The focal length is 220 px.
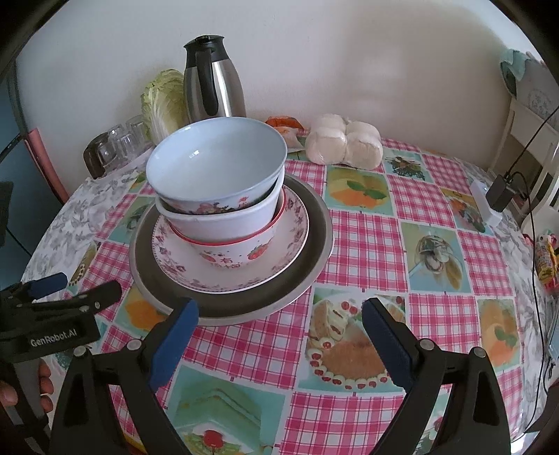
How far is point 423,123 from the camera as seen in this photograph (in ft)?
1.38

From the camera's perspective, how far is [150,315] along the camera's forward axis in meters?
0.22

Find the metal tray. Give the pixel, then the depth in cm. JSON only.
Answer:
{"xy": [314, 242], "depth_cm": 21.5}

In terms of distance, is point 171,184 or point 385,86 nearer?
point 171,184

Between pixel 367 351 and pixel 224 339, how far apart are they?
0.15 meters

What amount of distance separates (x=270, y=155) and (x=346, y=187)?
21.3 centimetres

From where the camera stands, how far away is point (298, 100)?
0.47 metres

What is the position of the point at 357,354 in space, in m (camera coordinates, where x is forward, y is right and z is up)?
(0.188, 0.082, -0.117)

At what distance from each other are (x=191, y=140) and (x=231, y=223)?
101 millimetres

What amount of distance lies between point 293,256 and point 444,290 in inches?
8.43

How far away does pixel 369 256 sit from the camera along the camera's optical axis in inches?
10.25

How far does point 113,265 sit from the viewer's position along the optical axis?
0.886 ft

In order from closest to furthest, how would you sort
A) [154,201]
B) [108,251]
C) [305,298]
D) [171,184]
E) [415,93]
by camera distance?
[171,184] < [305,298] < [154,201] < [108,251] < [415,93]

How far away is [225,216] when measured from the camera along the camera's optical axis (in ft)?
0.45

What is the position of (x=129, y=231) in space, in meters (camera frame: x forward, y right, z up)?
(0.314, -0.263, 0.017)

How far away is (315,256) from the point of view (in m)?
0.20

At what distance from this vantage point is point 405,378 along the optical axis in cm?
5.9

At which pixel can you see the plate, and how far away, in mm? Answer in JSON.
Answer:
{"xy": [283, 252], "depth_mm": 232}

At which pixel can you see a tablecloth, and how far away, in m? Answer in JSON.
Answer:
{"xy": [377, 245], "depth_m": 0.269}

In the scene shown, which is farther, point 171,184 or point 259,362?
point 259,362
